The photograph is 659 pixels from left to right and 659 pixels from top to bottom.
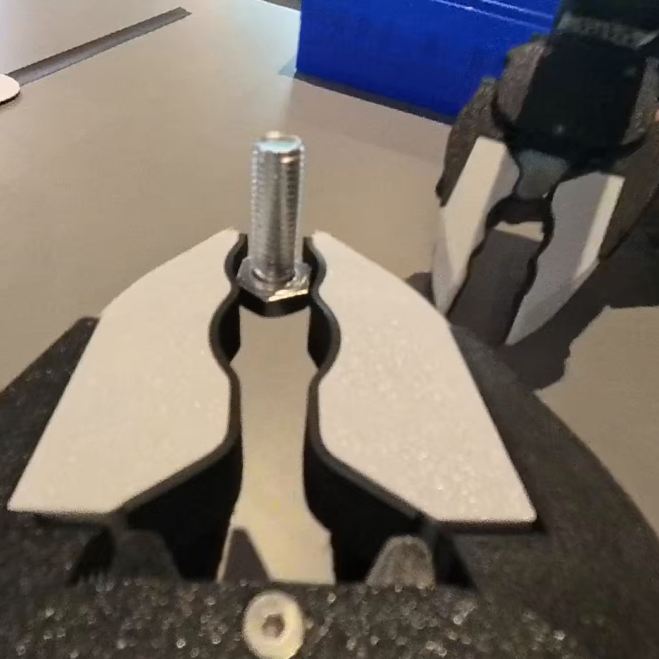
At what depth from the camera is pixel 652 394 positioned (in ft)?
1.020

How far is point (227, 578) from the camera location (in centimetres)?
19.0

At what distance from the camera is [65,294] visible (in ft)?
0.833

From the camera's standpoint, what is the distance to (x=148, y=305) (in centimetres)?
9.4

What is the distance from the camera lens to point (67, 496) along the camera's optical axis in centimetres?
6.4

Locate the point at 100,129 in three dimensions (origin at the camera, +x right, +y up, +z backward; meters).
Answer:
(-0.183, 0.158, -0.367)

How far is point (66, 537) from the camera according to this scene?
0.198 feet

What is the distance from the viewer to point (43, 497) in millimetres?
63

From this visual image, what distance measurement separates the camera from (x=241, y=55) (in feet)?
1.743

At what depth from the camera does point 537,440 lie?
0.080 m
